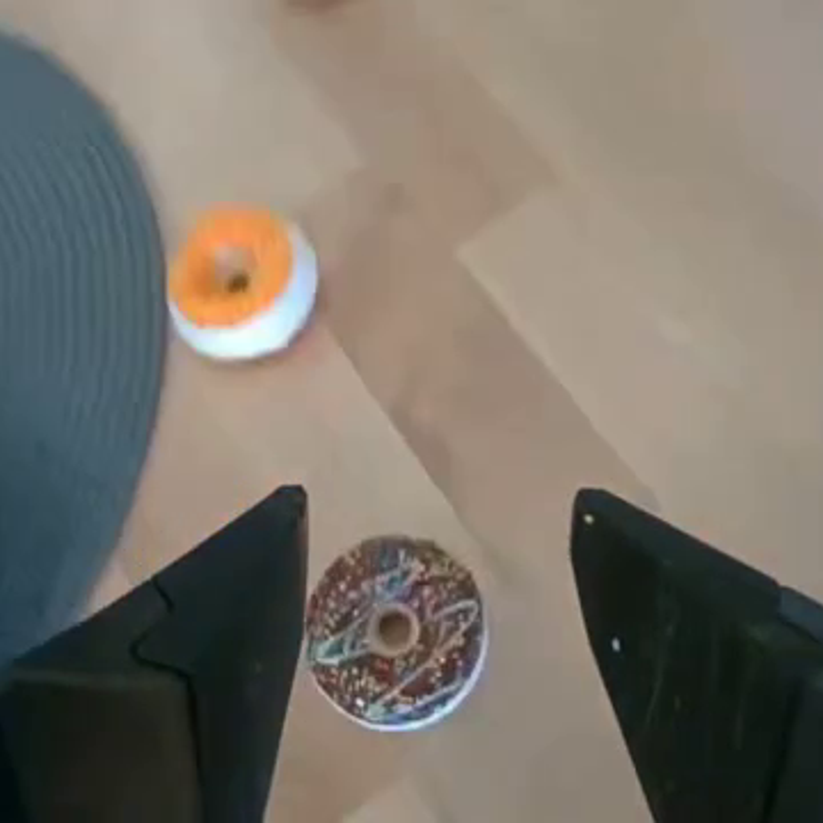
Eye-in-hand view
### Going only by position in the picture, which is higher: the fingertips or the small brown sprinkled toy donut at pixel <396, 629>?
The fingertips are higher in the picture.

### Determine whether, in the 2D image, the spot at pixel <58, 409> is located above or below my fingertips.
In the 2D image, the spot at pixel <58, 409> is above the fingertips.

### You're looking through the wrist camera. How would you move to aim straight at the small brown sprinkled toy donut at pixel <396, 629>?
0.6 centimeters left and 6.8 centimeters down should do it.

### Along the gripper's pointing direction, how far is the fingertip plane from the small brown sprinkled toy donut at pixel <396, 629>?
Estimated 6.9 centimeters.

